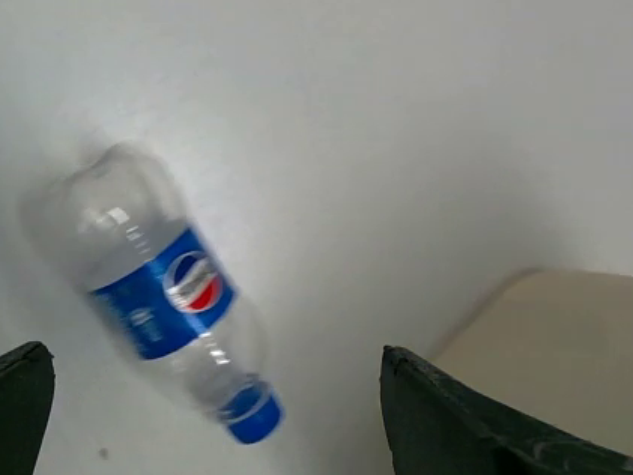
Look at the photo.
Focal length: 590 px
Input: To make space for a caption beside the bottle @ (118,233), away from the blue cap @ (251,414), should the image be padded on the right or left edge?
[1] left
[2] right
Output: [1] left
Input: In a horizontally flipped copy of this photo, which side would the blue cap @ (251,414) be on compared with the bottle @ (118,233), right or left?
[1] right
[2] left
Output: [2] left
